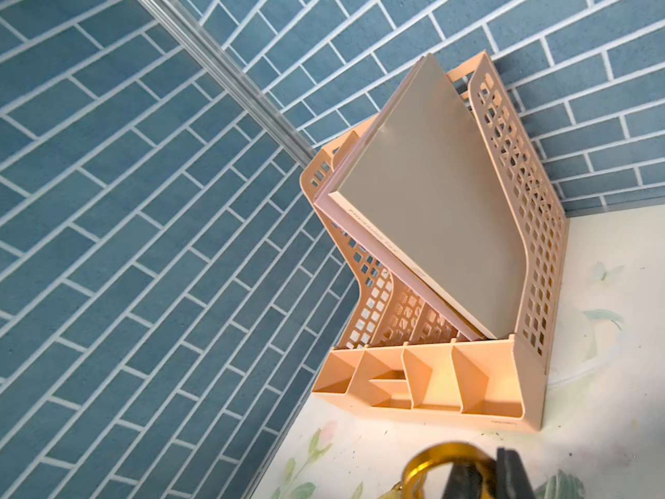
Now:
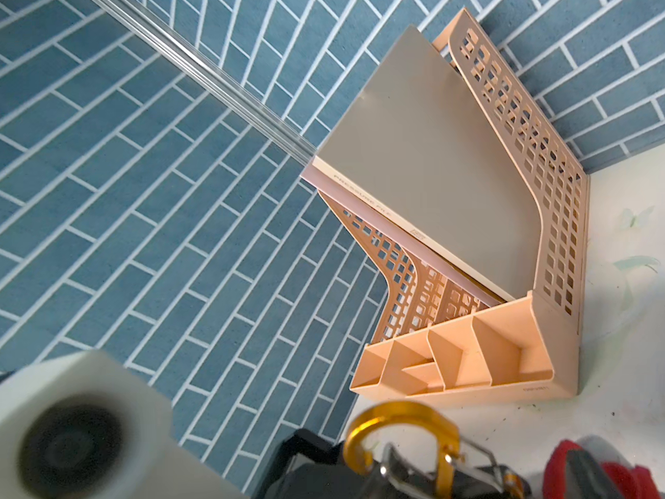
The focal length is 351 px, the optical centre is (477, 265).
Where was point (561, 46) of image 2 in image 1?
[565, 102]
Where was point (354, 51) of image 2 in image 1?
[359, 50]
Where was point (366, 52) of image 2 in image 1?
[371, 55]
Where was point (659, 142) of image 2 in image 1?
[634, 203]
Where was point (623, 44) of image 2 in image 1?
[620, 116]
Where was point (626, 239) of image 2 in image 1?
[596, 291]
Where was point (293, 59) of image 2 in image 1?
[289, 39]
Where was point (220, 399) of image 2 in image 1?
[158, 383]
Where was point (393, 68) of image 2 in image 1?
[412, 101]
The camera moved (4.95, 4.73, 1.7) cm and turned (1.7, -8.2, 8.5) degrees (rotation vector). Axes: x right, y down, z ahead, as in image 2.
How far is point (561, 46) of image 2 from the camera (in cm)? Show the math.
Same point in image 1: (565, 102)
Lens distortion: small, but non-square pixels can throw off triangulation
Depth by eye ≈ 44.7 cm
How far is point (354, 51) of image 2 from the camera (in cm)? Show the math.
Same point in image 1: (359, 50)
Lens distortion: small, but non-square pixels can throw off triangulation
Depth by eye ≈ 54.0 cm
